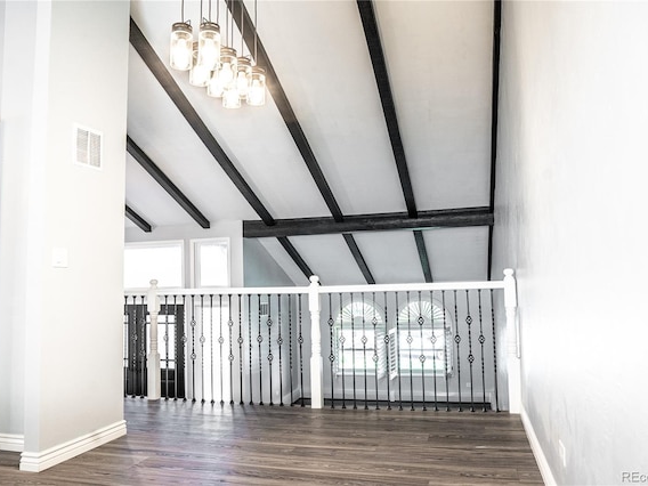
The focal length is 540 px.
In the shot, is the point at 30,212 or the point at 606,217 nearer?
the point at 606,217

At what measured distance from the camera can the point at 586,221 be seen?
5.47 ft

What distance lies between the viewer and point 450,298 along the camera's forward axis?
34.7 ft

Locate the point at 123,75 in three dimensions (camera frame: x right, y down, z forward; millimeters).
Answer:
(-1495, -1249, 4036)

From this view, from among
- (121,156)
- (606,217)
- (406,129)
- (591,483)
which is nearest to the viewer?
(606,217)

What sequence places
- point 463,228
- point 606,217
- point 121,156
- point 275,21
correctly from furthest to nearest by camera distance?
point 463,228
point 275,21
point 121,156
point 606,217

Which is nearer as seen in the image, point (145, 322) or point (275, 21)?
point (275, 21)

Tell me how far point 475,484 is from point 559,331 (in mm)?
963

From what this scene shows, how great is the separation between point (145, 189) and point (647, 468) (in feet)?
24.2

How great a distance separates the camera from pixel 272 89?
537 centimetres

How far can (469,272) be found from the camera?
364 inches

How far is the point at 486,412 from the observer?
4.26 meters

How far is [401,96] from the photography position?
5.45 m

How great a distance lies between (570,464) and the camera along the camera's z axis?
2095 millimetres

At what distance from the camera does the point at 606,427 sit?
155 centimetres

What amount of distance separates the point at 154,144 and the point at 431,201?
143 inches

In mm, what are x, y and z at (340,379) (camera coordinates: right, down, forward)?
(336, 2759, 10888)

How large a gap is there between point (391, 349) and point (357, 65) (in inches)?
266

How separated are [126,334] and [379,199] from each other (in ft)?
15.6

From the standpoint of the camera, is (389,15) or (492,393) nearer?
(389,15)

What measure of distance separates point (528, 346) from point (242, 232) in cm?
548

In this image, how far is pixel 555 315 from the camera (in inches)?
95.3

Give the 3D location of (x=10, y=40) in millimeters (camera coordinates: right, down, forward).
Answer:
(-2069, -1338, 3579)
